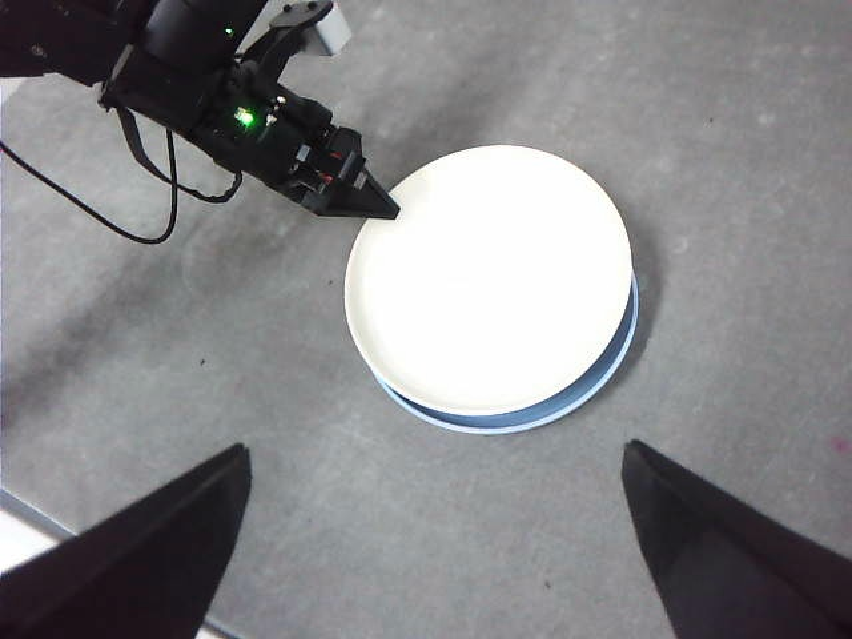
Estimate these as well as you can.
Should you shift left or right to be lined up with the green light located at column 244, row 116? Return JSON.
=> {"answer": "left"}
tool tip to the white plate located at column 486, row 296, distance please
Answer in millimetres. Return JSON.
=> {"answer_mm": 313}
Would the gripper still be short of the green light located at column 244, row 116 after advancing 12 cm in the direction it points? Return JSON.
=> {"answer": true}
